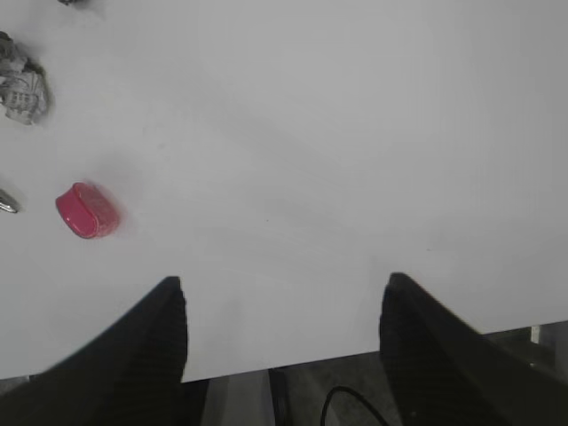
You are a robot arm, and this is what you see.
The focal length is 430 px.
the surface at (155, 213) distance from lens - 32.3 centimetres
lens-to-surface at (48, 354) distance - 33.1 centimetres
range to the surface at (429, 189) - 32.7 centimetres
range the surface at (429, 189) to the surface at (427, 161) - 2.1 centimetres
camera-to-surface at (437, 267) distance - 33.3 centimetres
